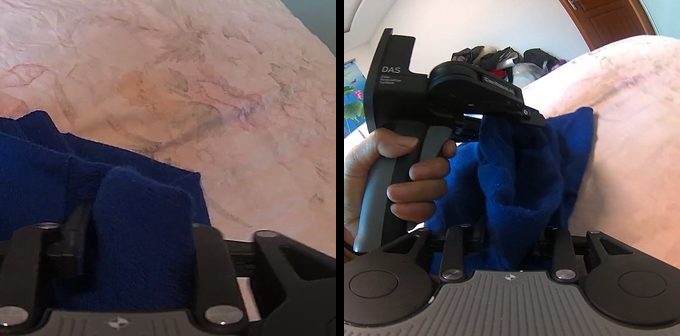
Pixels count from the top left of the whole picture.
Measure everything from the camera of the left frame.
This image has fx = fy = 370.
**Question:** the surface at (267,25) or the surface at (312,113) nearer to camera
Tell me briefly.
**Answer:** The surface at (312,113), by the look of it.

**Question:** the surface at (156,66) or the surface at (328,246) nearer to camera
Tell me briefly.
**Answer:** The surface at (328,246), by the look of it.

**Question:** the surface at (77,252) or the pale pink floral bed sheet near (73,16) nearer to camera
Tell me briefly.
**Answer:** The surface at (77,252), by the look of it.

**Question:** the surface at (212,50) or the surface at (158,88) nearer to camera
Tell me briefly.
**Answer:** The surface at (158,88), by the look of it.

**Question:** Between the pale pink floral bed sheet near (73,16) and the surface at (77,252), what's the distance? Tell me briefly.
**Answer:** It's about 0.29 meters.

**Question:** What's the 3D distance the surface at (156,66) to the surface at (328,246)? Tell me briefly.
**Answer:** The distance is about 0.20 meters.

